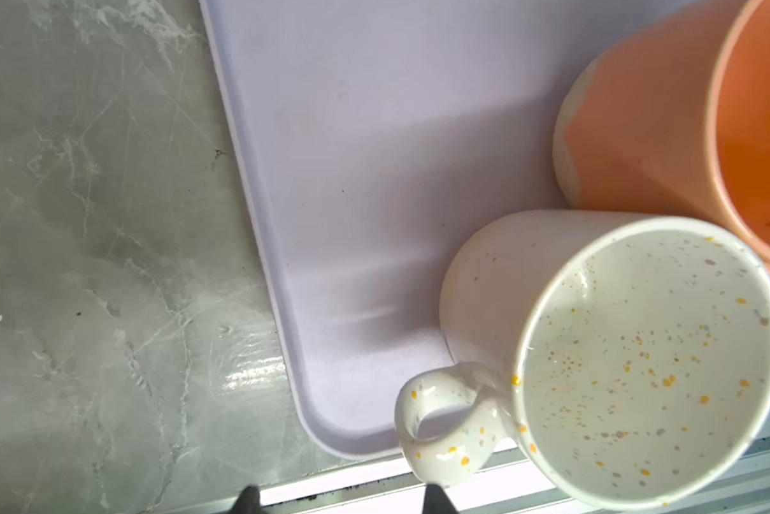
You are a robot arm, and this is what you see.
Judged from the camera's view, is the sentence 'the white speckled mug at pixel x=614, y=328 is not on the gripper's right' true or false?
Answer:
false
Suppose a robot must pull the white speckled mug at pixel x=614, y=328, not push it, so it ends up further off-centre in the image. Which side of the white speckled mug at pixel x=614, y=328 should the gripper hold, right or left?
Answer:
right
